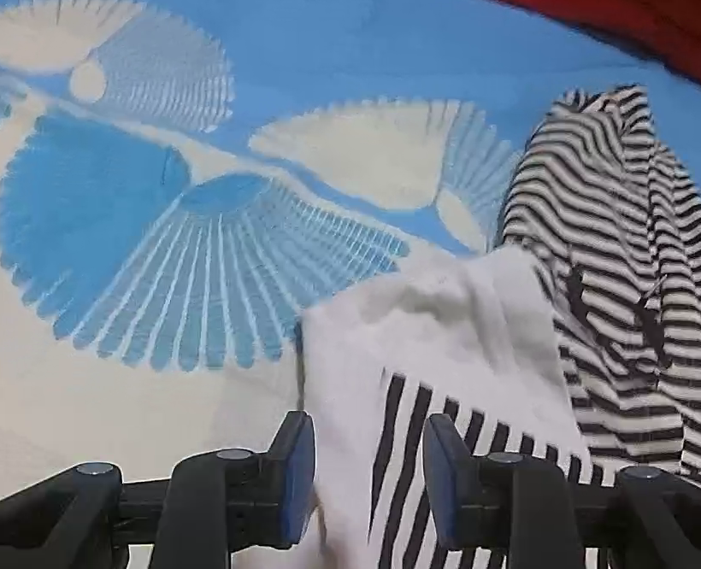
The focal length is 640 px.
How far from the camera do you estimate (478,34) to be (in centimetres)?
60.4

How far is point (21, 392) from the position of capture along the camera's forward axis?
297 mm

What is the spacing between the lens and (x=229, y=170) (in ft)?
1.361

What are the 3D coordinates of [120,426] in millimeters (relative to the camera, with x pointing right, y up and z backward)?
(-116, -72, -301)

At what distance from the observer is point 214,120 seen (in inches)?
17.35

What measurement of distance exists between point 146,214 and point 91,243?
0.041 metres

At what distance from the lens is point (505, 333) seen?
36.8 centimetres

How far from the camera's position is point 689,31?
2.052ft

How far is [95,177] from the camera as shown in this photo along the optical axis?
15.26 inches

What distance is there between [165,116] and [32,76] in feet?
0.399

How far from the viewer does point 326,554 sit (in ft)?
0.937

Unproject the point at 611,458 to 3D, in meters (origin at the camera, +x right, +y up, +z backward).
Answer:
(0.158, -0.107, -0.353)

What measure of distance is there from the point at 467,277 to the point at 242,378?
0.142m

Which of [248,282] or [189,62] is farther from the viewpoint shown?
[189,62]

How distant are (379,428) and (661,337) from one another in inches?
8.55

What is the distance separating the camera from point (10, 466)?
0.896 ft

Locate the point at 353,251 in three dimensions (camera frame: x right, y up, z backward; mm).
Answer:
(2, 21, -400)

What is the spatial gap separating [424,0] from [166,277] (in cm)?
44.0

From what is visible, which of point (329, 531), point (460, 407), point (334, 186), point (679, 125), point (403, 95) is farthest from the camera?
point (679, 125)

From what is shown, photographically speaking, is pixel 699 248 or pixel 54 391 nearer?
pixel 54 391

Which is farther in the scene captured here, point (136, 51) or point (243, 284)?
point (136, 51)

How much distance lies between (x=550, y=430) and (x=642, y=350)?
10.0 centimetres

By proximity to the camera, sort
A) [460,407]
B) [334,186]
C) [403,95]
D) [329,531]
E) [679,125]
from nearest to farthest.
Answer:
[329,531], [460,407], [334,186], [403,95], [679,125]
